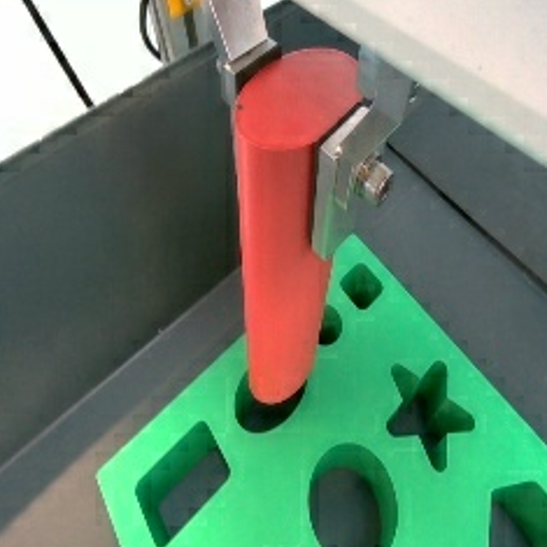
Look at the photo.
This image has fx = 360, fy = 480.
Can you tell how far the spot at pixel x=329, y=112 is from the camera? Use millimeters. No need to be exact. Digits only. 119
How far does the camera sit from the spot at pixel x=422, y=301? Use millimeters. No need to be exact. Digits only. 329
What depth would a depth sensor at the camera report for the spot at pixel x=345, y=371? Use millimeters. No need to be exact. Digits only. 252
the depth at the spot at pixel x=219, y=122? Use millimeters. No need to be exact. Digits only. 289
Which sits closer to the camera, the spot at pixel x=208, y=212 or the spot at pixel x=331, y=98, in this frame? spot at pixel x=331, y=98
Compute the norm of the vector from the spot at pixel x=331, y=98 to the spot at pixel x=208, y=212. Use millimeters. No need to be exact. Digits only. 207
